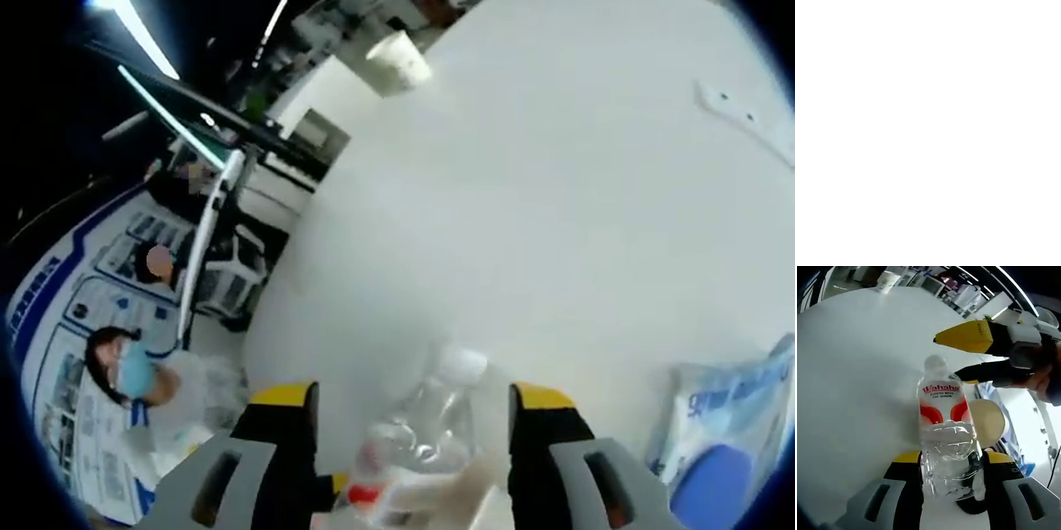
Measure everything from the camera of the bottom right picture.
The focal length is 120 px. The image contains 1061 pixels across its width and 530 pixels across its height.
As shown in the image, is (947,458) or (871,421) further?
(871,421)

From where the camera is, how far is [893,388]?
0.493ft

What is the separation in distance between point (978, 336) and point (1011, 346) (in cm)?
3.4

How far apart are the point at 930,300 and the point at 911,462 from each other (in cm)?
77.1

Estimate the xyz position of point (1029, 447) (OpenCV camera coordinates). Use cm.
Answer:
(40.0, 20.7, 33.1)

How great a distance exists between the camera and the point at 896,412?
0.14 metres

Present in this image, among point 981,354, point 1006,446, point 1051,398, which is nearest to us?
point 1051,398

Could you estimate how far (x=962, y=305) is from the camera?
75.60 inches

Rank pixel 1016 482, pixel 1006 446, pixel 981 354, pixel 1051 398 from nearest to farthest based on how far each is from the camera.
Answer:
1. pixel 1016 482
2. pixel 1051 398
3. pixel 1006 446
4. pixel 981 354

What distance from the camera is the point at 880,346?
0.562ft

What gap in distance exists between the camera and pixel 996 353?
0.09 m

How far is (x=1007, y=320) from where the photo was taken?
3602 mm

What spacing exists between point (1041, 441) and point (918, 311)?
1.09 m

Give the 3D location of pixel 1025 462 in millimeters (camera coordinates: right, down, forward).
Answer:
(305, 216, 255)

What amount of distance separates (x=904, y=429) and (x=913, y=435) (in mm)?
13

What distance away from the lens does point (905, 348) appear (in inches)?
7.97

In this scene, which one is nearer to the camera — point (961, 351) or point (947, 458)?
point (947, 458)

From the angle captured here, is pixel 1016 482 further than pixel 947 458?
No

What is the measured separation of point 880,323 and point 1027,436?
2.086 feet

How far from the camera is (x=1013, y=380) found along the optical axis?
0.14 meters

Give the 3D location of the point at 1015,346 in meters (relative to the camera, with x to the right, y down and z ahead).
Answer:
(0.074, -0.047, 0.078)

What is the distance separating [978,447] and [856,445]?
0.12m

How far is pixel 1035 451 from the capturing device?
0.36m
